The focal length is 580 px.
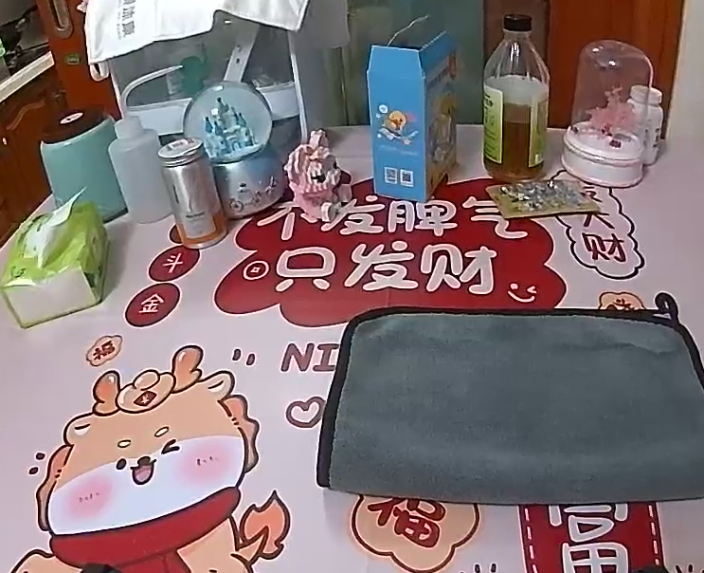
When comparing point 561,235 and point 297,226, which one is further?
point 297,226

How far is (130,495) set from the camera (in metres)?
0.382

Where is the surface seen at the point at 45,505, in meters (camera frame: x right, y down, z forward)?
(-0.238, 0.156, 0.381)

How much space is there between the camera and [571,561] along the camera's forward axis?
1.019 ft

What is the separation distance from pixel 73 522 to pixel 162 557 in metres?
0.084

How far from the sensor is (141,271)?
607mm

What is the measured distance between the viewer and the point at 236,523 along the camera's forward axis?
1.173 ft

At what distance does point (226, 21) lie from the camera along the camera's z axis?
0.632m

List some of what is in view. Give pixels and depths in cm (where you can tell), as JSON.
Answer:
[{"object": "metal tin", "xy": [195, 190], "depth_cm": 59.0}, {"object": "teal canister", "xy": [80, 157], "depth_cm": 64.6}, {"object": "oil bottle", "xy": [515, 109], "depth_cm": 61.6}, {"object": "grey towel", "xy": [530, 403], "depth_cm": 39.9}, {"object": "snow globe", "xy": [236, 142], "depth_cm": 63.3}, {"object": "glass dome", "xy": [610, 119]}]

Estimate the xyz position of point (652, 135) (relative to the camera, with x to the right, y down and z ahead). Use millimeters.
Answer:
(385, -215, 678)

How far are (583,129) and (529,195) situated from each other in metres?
0.132

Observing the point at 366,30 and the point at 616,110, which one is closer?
the point at 616,110

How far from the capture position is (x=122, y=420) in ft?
1.447

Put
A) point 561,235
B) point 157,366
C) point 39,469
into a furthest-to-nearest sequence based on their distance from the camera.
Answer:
point 561,235
point 157,366
point 39,469

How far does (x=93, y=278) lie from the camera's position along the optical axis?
22.23 inches

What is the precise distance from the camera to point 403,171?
2.087 feet

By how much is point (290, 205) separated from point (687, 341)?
1.472 feet

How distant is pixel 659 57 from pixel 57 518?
903 millimetres
